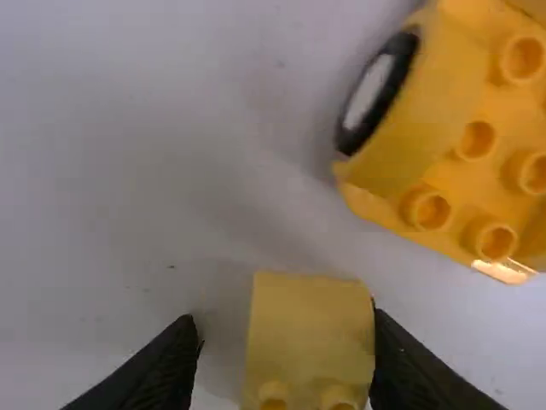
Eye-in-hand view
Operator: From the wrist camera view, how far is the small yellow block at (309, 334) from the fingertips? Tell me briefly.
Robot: My estimate: 1.9 centimeters.
